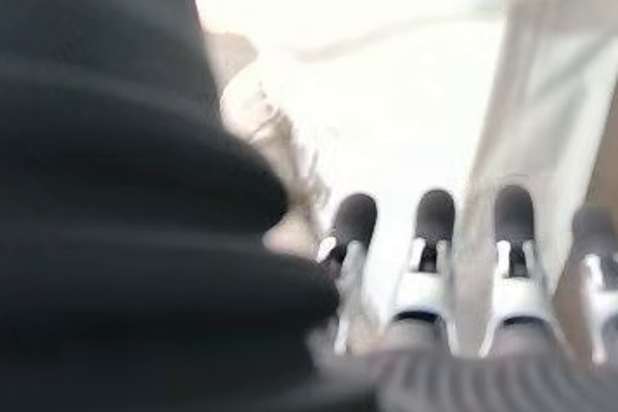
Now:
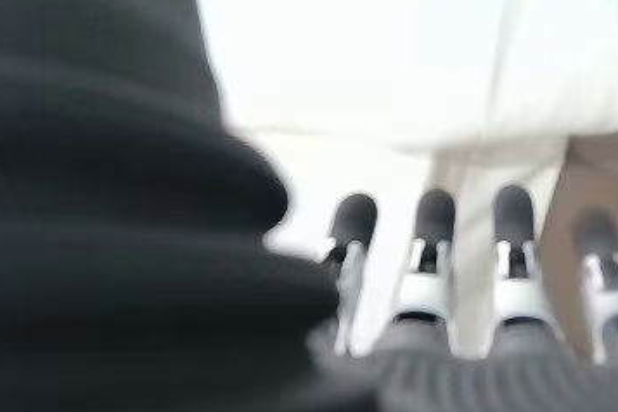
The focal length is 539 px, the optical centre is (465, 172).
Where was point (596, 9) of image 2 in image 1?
out of view
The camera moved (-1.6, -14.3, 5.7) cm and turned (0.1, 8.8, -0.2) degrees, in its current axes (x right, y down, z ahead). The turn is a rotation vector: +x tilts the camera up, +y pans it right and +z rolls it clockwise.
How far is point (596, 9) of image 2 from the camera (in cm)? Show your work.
In image 1: out of view, so can't triangulate
Depth by eye ≈ 40.4 cm
